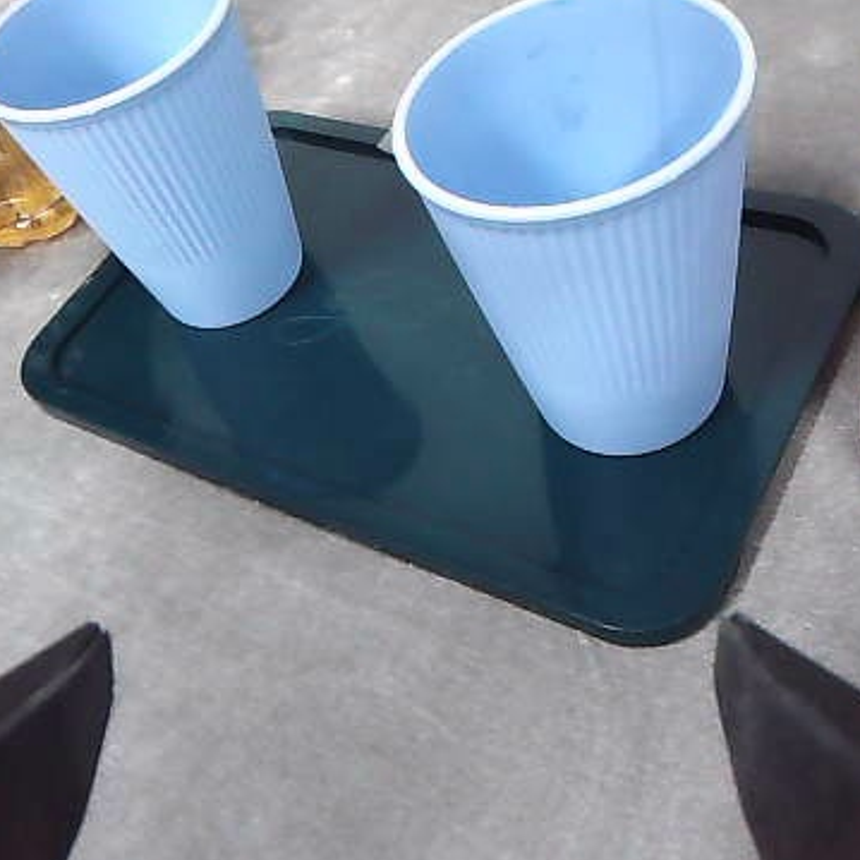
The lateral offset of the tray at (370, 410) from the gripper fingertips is 1.4 cm to the left.
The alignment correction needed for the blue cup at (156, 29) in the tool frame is 8.4 cm to the left and 5.6 cm up.
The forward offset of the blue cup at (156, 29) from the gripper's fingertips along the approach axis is 26.9 cm.
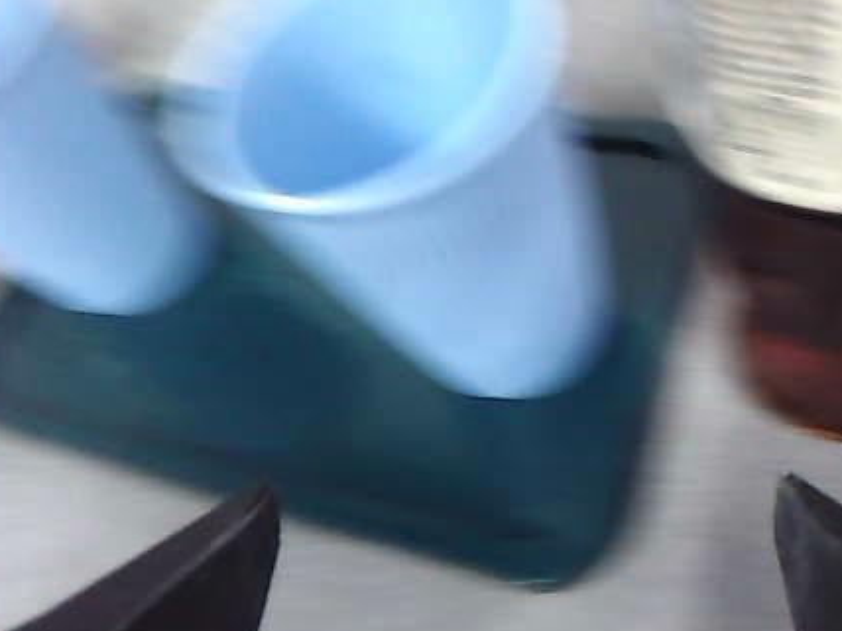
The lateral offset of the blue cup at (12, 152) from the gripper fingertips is 14.6 cm to the left.
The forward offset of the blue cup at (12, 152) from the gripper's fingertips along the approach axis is 14.8 cm.
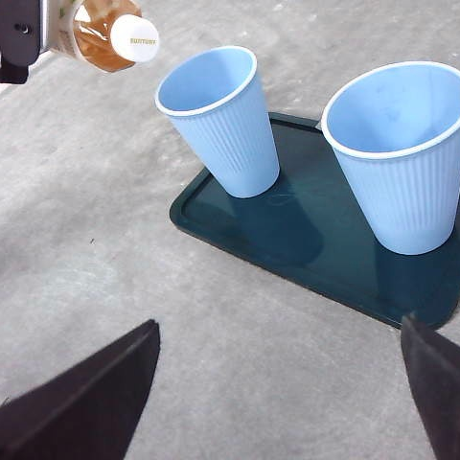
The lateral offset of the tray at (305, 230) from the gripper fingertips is 2.0 cm to the right.
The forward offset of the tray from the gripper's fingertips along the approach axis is 22.0 cm.
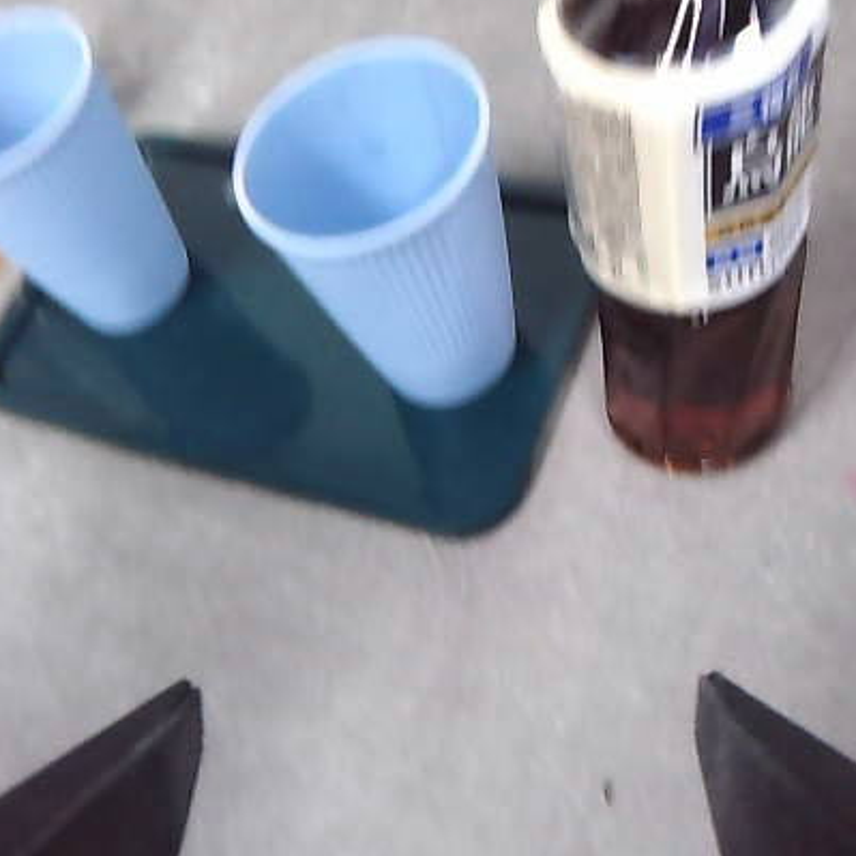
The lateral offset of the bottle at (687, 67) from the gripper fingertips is 5.1 cm to the right.
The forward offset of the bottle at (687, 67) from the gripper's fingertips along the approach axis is 12.0 cm.
